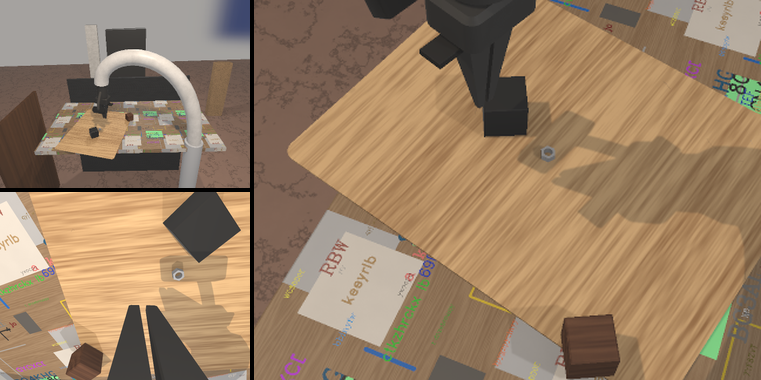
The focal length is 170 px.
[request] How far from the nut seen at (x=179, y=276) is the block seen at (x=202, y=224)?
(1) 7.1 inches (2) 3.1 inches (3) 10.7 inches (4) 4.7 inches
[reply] (2) 3.1 inches
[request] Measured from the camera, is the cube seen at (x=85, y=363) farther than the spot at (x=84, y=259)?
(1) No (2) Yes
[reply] (2) Yes
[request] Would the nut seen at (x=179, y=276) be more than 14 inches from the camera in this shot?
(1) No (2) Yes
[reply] (1) No
